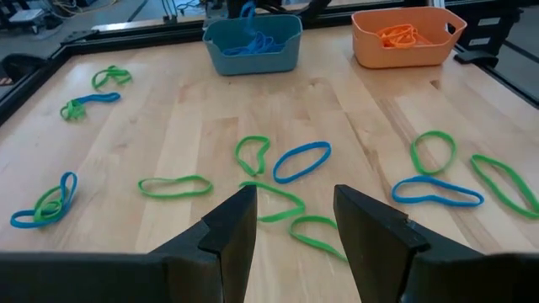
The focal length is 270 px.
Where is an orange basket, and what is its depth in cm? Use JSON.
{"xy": [431, 20], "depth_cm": 44.7}
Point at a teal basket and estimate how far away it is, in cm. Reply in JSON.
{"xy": [225, 34], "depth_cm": 48.5}
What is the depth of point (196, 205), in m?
0.27
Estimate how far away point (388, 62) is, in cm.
41.6
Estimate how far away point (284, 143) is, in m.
0.32
